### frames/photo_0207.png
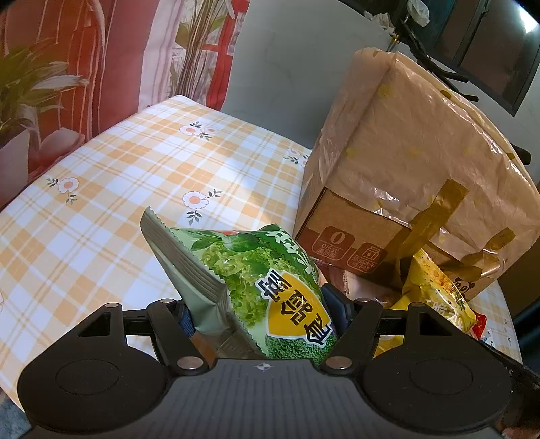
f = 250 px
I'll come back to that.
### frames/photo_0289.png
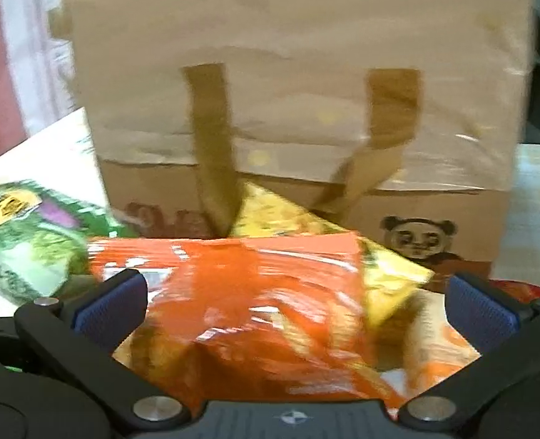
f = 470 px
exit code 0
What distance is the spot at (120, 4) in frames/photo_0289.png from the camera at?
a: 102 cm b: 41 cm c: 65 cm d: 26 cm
d
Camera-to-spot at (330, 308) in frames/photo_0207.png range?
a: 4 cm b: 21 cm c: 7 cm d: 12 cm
d
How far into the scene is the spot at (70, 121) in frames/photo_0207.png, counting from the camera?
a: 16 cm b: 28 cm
b
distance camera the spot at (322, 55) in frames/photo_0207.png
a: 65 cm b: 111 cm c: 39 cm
b
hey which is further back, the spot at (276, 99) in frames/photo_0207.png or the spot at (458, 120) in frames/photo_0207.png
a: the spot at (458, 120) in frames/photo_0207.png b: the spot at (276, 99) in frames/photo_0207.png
b
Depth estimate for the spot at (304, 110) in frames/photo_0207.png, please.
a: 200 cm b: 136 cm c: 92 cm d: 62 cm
b
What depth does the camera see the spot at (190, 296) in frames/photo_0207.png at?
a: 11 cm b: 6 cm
a
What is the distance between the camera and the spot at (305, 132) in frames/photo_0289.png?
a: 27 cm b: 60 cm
a
